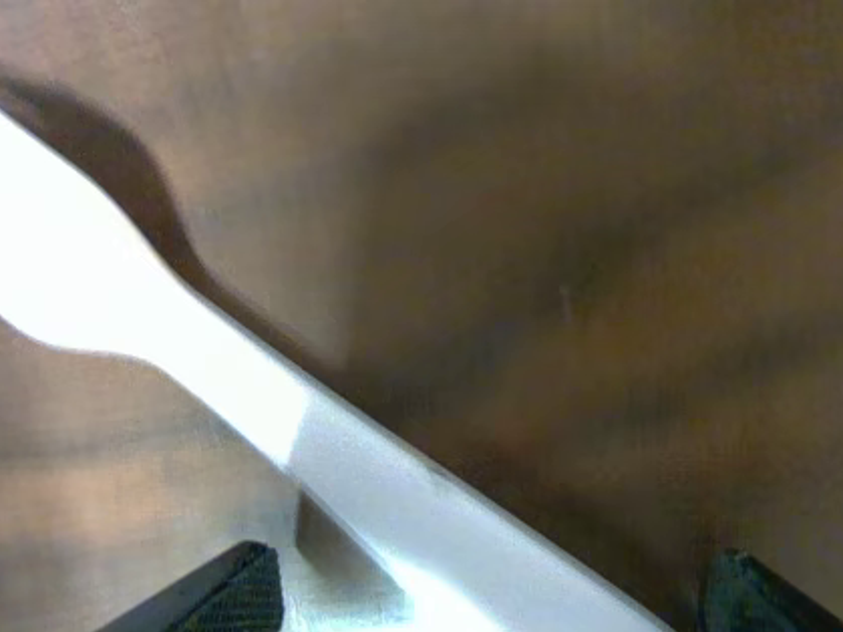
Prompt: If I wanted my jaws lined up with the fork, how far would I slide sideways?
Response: The horizontal offset in the image from the tool tip to the fork is 7.2 cm to the left.

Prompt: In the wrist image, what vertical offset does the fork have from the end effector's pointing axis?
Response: To bring the jaws onto the fork vertically in the wrist view, the gripper should travel 4.3 cm up.

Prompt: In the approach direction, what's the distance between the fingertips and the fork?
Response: Along where the gripper points, the separation between its tips and the fork is 3.1 cm.

